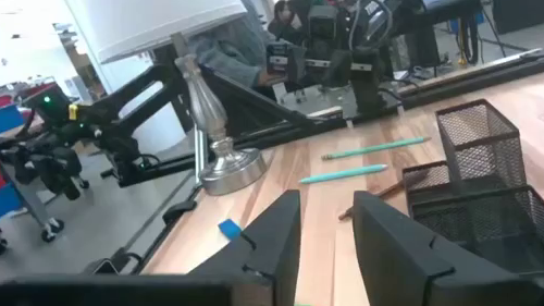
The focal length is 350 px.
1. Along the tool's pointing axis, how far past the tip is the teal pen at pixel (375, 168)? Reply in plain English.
Ignoring sideways offset, the teal pen at pixel (375, 168) is ahead of the fingertips along the tool axis by 39.3 centimetres.
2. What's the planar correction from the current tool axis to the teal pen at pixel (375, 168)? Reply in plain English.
To center the teal pen at pixel (375, 168) on the tool axis, the gripper moves 11.4 centimetres to the right and 16.9 centimetres down.
